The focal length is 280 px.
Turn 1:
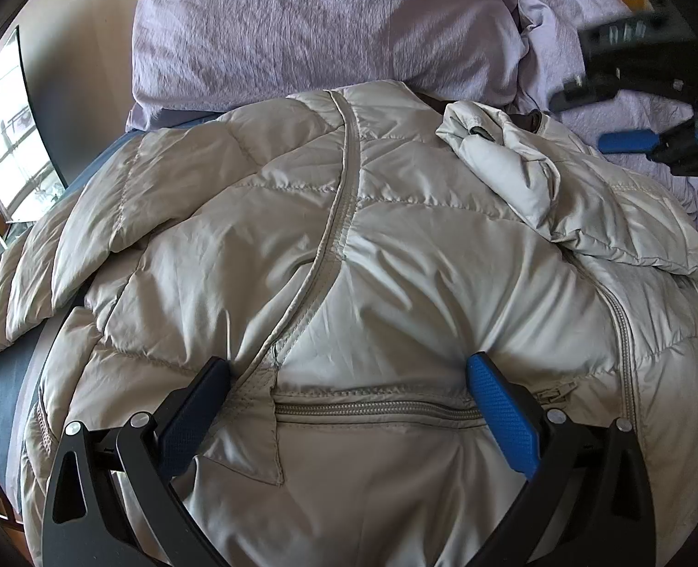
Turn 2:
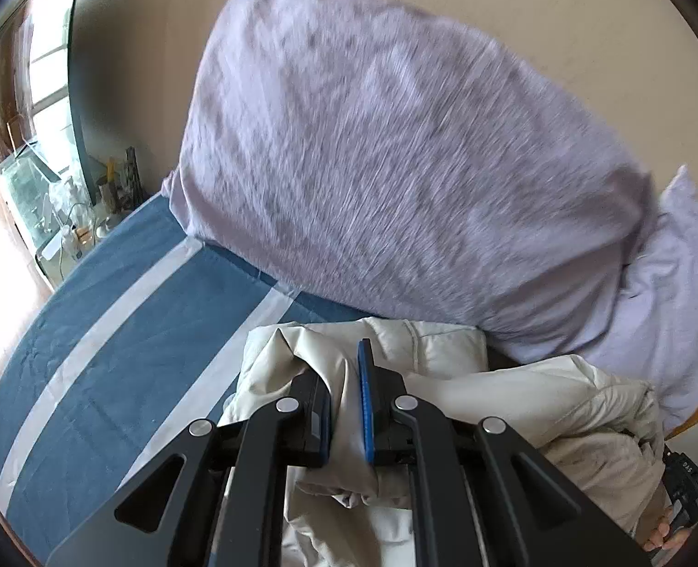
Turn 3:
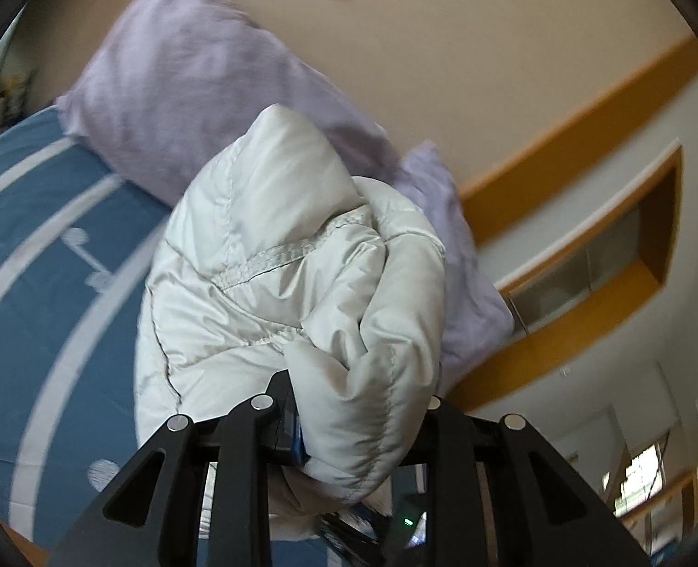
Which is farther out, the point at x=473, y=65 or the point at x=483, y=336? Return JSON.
{"estimate": "point at x=483, y=336"}
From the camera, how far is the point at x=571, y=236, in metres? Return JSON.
{"estimate_m": 0.641}
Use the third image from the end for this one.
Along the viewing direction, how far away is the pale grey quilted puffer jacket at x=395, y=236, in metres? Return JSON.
{"estimate_m": 0.117}
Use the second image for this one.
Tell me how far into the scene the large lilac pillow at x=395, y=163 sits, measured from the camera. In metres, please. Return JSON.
{"estimate_m": 0.227}
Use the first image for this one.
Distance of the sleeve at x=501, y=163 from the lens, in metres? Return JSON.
{"estimate_m": 0.140}
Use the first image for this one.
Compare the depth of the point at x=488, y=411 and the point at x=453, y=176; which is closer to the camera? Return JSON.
{"estimate": "point at x=488, y=411"}
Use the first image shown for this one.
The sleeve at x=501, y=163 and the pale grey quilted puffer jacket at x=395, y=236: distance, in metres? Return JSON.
{"estimate_m": 0.091}
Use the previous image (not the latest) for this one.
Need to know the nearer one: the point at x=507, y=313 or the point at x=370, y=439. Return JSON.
{"estimate": "point at x=370, y=439"}
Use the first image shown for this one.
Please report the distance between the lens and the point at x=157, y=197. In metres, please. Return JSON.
{"estimate_m": 0.135}
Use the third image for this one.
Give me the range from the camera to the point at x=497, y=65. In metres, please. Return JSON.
{"estimate_m": 0.377}
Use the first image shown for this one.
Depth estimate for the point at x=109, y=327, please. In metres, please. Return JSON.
{"estimate_m": 0.095}
